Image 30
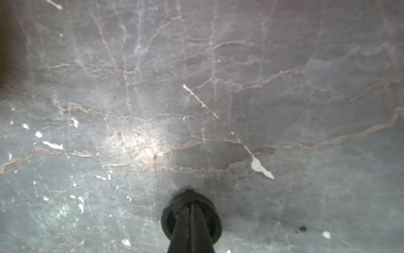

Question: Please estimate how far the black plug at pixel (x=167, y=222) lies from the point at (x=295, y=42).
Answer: The vector from the black plug at pixel (x=167, y=222) to the point at (x=295, y=42) has a length of 11 cm.

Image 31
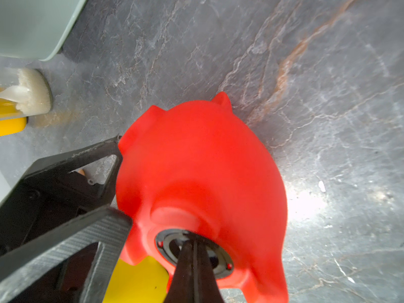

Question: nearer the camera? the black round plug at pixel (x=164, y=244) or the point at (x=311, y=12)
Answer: Of the point at (x=311, y=12) and the black round plug at pixel (x=164, y=244), the one nearer the lens is the black round plug at pixel (x=164, y=244).

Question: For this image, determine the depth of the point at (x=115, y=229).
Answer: The camera sees the point at (x=115, y=229) at a depth of 8 cm.

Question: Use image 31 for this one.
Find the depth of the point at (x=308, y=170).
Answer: The point at (x=308, y=170) lies at roughly 14 cm from the camera.

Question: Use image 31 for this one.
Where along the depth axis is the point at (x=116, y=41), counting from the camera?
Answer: The point at (x=116, y=41) lies at roughly 17 cm from the camera.

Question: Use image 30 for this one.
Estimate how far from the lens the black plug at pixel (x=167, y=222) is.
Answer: The depth of the black plug at pixel (x=167, y=222) is 10 cm.

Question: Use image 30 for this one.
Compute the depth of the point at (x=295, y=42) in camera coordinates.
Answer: As far as I can tell, the point at (x=295, y=42) is 7 cm from the camera.

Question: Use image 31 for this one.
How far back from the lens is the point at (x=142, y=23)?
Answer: From where the picture was taken, the point at (x=142, y=23) is about 16 cm away.

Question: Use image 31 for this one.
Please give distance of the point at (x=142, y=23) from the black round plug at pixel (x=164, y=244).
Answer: The distance from the point at (x=142, y=23) to the black round plug at pixel (x=164, y=244) is 18 cm.

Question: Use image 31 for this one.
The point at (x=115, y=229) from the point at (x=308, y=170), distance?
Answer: Measured in 3D, the distance from the point at (x=115, y=229) to the point at (x=308, y=170) is 14 cm.

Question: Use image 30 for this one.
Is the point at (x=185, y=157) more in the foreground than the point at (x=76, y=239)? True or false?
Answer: true

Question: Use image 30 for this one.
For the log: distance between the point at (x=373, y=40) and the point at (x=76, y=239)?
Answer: The real-world distance between the point at (x=373, y=40) and the point at (x=76, y=239) is approximately 20 cm.

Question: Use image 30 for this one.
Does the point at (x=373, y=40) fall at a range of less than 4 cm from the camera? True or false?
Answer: false

